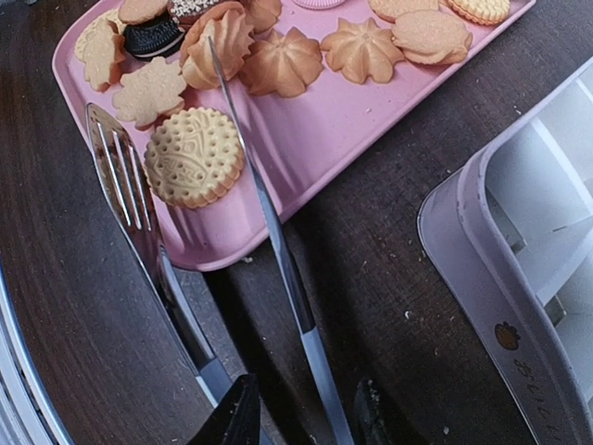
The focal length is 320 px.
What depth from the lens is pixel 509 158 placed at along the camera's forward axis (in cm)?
10.3

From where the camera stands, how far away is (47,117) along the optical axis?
16.0cm

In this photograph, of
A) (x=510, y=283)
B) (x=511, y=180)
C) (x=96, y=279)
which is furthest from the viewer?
(x=96, y=279)

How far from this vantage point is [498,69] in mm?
143

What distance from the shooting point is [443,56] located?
122 mm

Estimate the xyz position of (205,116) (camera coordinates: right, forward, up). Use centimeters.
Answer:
(-4.3, 13.3, 4.7)

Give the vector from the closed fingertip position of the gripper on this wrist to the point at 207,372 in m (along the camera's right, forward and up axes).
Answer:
(-0.034, 0.005, 0.002)

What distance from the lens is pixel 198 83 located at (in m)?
0.129

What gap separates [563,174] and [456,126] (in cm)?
6.6

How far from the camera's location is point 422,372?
117 mm

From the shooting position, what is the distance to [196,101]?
0.143 metres

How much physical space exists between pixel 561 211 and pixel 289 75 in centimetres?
12.9

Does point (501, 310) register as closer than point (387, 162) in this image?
Yes

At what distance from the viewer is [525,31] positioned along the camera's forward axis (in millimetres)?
148

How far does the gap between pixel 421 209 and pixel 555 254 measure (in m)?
0.061

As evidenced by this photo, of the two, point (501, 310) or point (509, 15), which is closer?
point (501, 310)

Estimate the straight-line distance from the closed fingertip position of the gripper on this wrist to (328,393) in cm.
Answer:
1.1

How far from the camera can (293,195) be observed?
0.435ft

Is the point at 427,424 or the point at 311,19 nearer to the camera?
the point at 427,424

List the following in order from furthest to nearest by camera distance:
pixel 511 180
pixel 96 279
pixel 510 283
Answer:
pixel 96 279 > pixel 511 180 > pixel 510 283

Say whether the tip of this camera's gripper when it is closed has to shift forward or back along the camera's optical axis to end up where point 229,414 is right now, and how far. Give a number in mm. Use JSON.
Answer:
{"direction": "back", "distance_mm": 24}

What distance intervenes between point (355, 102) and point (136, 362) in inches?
6.37

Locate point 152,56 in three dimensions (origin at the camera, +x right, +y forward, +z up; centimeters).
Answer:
(-8.4, 14.8, 9.3)

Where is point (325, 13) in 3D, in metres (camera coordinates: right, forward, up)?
(0.014, 0.152, 0.117)

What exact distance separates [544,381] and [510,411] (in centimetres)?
4.9

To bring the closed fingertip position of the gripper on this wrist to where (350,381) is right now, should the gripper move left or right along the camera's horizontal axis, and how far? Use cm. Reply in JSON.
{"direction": "right", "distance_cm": 1.9}

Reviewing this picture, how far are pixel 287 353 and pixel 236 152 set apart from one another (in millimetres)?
87
